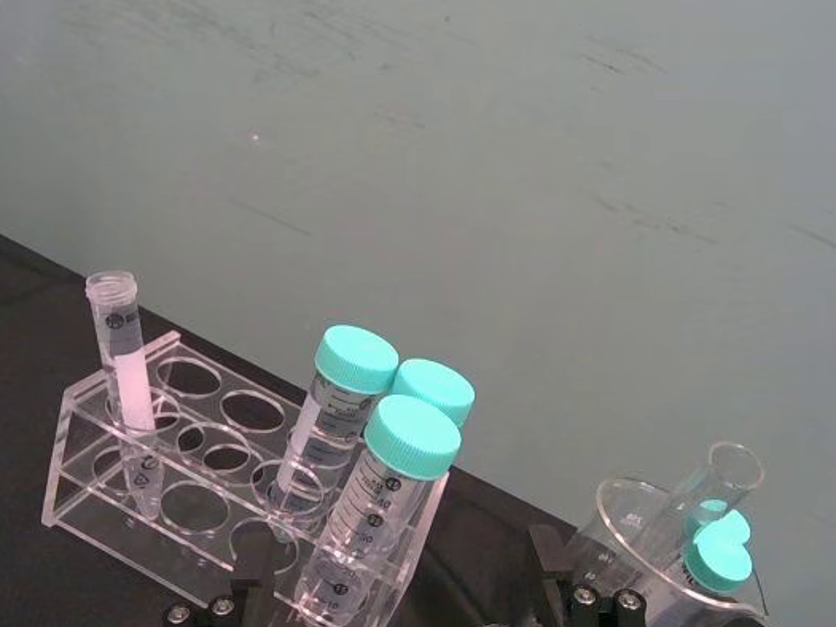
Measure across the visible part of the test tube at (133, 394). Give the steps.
Physical span ≈ 1.6 cm
Endpoints: (109, 397), (150, 392)
Apparent span = √((150 - 109)² + (397 - 392)²) = 41 px
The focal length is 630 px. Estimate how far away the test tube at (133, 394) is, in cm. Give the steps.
Distance = focal length · physical span / apparent span = 630 · 1.6 / 41 = 24.6 cm
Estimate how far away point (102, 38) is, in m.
0.768
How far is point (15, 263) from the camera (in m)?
0.460
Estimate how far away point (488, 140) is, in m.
0.685
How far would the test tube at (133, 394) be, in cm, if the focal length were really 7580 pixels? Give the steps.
Distance = focal length · physical span / apparent span = 7580 · 1.6 / 41 = 295.8 cm
